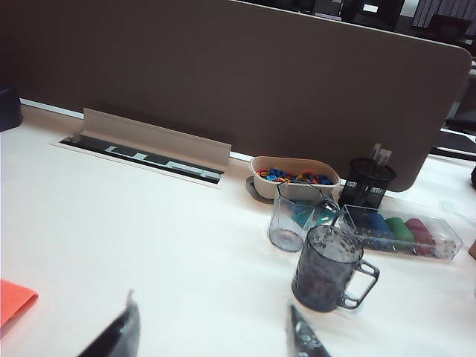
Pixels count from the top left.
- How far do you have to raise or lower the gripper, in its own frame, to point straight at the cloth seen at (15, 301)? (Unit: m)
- Go 0.244 m down.
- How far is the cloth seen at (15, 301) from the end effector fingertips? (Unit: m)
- My estimate: 0.402 m.
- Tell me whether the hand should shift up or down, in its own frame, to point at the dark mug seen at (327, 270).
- It's down in the gripper's frame.
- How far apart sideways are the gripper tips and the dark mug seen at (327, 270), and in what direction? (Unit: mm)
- 115 mm to the right, approximately.
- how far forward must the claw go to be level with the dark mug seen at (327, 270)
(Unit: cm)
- Estimated 25.2 cm.
